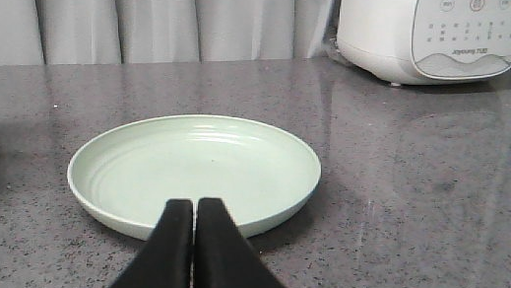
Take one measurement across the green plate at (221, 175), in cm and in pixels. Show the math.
Actual span ~ 18.9 cm
Opposite edges: (67, 179), (321, 174)
Apparent span = sqrt((321 - 67)**2 + (179 - 174)**2) = 254 px
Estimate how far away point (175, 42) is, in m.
0.783
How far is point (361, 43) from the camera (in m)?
0.657
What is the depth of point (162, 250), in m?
0.089
